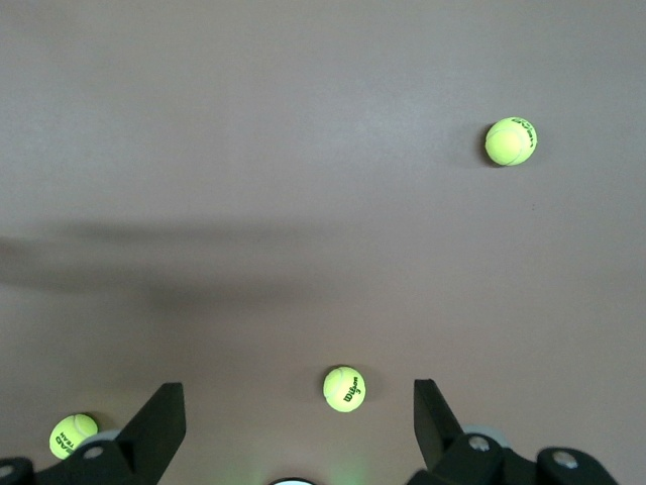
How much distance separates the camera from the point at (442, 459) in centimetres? 10.6 centimetres.
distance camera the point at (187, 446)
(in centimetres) 69.3 centimetres.
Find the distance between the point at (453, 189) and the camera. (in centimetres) 59.7 centimetres.
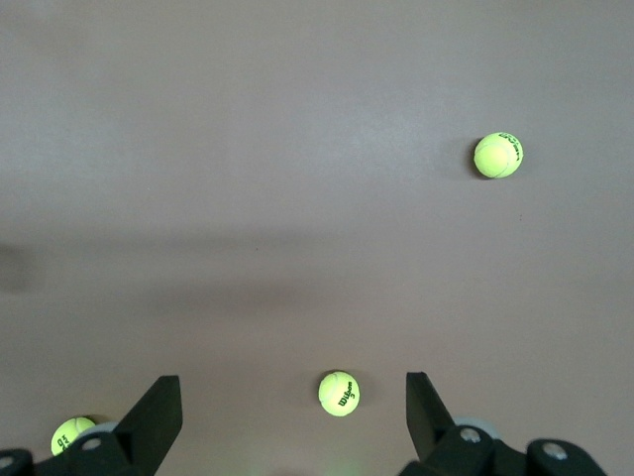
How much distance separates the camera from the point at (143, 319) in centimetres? 65.4 centimetres.
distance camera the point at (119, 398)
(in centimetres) 67.9 centimetres.
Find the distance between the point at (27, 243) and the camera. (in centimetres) 63.3 centimetres.
